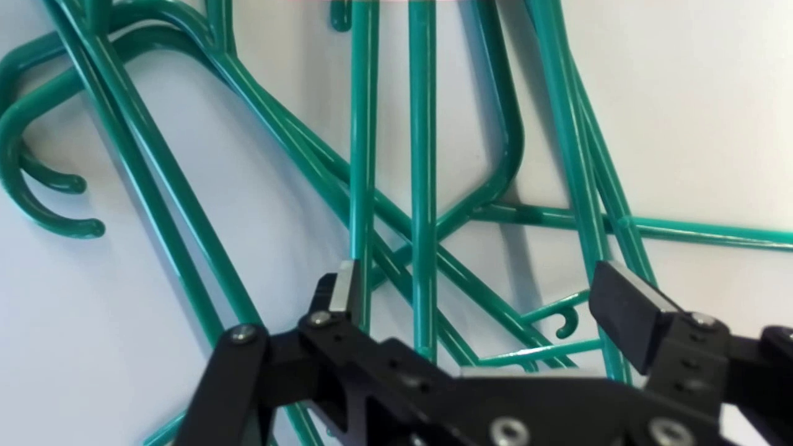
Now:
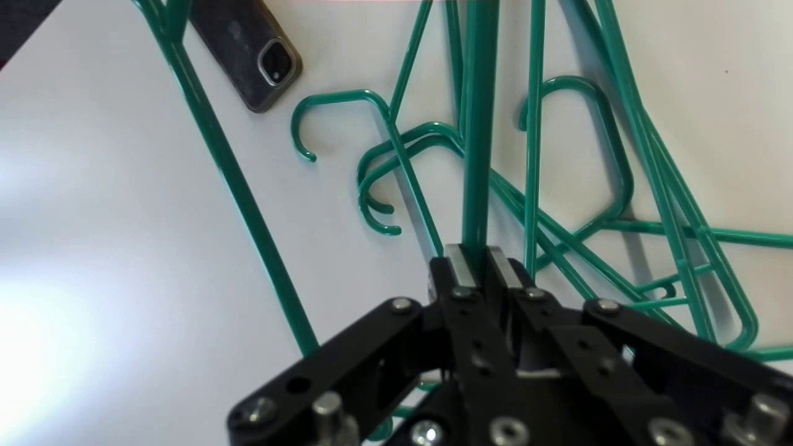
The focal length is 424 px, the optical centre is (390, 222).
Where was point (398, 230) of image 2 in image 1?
[96, 228]
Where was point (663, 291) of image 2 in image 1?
[560, 320]
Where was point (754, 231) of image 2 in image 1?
[682, 223]
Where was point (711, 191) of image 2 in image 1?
[633, 160]
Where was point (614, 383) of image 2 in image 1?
on the gripper
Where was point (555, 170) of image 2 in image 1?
[398, 113]
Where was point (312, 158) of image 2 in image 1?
out of view
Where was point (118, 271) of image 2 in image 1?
out of view
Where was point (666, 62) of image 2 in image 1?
out of view
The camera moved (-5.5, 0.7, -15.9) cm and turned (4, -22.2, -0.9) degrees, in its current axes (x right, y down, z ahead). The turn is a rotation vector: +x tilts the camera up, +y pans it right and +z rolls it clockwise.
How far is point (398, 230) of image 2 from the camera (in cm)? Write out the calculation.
In image 1: (96, 228)
Lens distortion: small
Corrected for the turn = (96, 228) rotated by (-4, 22.2, 0.9) degrees = (295, 252)
Disparity in x = 295 - 398 = -103 px
Pixels from centre = 295 - 390 = -95 px
Depth = (focal length * move right - pixels from centre * move ahead) / disparity = (424 * (-5.5) - (-95) * (-15.9)) / (-103) = (-2332 - 1510.5) / (-103) = -3842.5 / (-103) = 37.3 cm
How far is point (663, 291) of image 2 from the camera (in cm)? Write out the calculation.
In image 1: (560, 320)
Lens distortion: small
Corrected for the turn = (560, 320) rotated by (-4, 22.2, 0.9) degrees = (805, 391)
Disparity in x = 805 - 663 = 142 px
Pixels from centre = 805 - 390 = 415 px
Depth = (focal length * move right - pixels from centre * move ahead) / disparity = (424 * (-5.5) - 415 * (-15.9)) / 142 = (-2332 - (-6598.5)) / 142 = 4266.5 / 142 = 30.0 cm
